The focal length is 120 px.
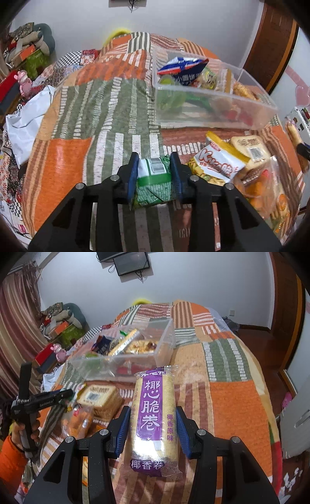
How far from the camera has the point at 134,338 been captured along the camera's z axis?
26.6 centimetres

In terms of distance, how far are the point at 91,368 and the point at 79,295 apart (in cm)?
176.1

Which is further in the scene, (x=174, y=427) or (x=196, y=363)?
(x=196, y=363)

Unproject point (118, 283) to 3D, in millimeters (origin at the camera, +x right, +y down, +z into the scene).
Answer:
(-418, -1227, 1103)

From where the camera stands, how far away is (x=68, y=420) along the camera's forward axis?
16.0cm

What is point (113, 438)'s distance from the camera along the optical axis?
7.2 cm

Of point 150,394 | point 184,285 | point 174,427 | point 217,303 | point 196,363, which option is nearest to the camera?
point 174,427

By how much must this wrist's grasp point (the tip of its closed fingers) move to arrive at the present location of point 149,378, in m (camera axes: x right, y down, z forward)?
(-0.003, -0.039, 0.002)

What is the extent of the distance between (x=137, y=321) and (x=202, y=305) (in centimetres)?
122.5

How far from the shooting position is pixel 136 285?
1.135 metres

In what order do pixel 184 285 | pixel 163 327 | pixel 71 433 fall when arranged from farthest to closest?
pixel 184 285 → pixel 163 327 → pixel 71 433

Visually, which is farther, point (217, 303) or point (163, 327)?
point (217, 303)

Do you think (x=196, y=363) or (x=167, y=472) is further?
(x=196, y=363)

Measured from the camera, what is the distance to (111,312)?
141.4cm

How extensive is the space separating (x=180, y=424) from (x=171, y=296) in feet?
5.210

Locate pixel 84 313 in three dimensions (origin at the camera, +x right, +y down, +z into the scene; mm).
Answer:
(-1012, -1013, 1404)

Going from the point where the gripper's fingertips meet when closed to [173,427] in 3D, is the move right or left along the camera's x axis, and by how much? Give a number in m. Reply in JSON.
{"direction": "right", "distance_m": 0.018}

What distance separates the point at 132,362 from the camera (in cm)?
20.1

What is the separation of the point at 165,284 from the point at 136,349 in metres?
1.424

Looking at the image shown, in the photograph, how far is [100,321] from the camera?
4.958 feet

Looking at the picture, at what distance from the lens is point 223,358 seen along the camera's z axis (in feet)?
0.709

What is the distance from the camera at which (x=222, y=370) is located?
20.9 cm

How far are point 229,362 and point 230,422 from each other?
12.9cm

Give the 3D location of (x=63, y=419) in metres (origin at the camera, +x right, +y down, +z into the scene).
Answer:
(-0.158, 0.069, 0.163)

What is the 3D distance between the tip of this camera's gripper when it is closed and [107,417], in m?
0.098

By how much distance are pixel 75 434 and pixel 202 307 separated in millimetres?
756

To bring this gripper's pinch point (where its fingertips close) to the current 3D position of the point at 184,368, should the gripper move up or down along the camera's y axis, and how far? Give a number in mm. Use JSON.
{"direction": "up", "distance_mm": 61}
